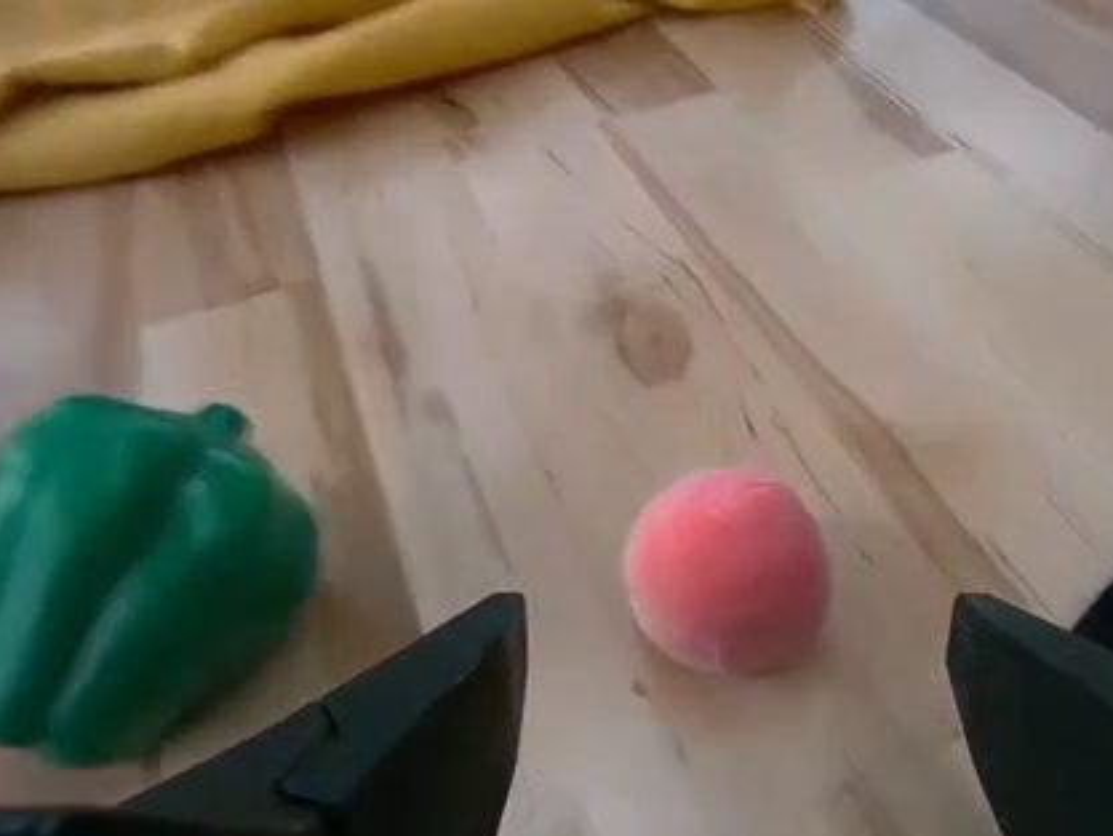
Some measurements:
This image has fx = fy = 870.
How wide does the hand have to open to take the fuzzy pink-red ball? Roughly 32 millimetres.
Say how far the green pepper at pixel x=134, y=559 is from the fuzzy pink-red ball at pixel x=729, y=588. Roughly 84 millimetres.
